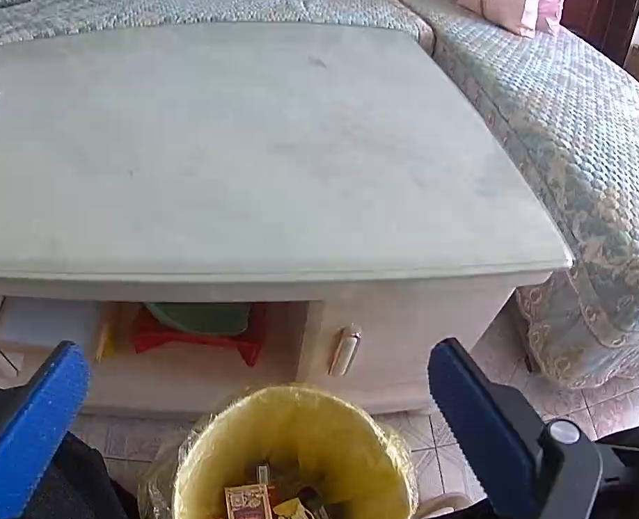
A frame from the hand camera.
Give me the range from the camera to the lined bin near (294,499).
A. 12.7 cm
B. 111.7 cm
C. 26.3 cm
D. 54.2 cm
D
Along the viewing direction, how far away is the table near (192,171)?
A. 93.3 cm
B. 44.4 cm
B
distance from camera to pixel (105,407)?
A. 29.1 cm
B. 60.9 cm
B
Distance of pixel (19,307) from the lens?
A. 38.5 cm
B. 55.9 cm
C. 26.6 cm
B
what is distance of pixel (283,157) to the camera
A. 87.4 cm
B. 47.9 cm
B
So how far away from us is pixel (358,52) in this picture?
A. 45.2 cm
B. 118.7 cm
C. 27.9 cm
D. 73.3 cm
D
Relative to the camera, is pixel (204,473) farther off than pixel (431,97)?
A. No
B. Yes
A
